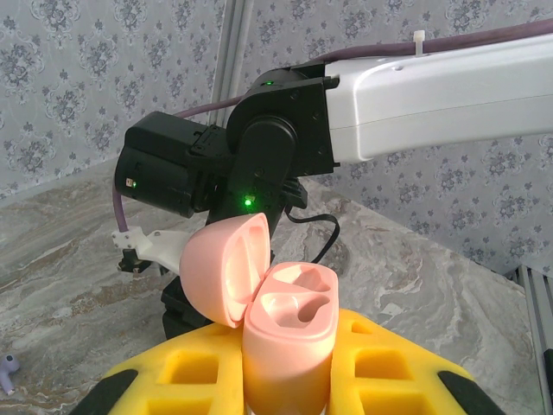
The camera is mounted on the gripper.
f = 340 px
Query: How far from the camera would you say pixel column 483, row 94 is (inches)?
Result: About 7.5 in.
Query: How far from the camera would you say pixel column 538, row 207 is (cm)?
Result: About 60.7 cm.
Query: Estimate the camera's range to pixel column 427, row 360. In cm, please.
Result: About 6.5 cm.
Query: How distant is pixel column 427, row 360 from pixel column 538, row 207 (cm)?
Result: About 69.8 cm.
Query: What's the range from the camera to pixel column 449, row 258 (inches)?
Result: About 24.1 in.
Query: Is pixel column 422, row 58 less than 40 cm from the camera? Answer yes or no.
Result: Yes.
